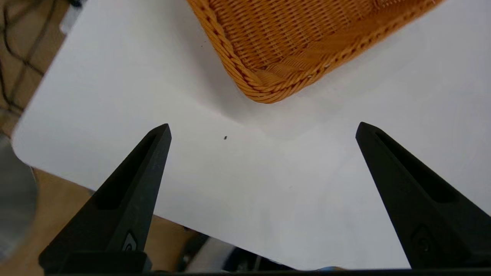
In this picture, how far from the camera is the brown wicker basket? 0.318m.
